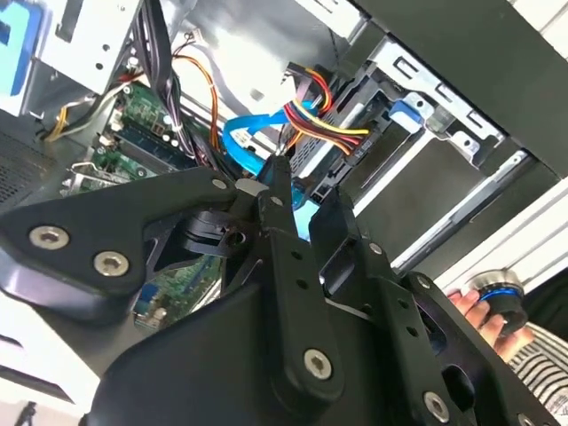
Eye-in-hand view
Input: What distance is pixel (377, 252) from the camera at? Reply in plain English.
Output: Pixel (377, 252) sits 12.2 cm from the camera.
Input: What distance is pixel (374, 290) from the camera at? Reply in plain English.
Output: Pixel (374, 290) sits 9.8 cm from the camera.
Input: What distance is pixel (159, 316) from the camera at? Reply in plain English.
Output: Pixel (159, 316) sits 44.3 cm from the camera.
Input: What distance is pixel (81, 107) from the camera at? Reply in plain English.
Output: Pixel (81, 107) sits 33.6 cm from the camera.
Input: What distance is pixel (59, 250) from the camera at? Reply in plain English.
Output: Pixel (59, 250) sits 6.3 cm from the camera.
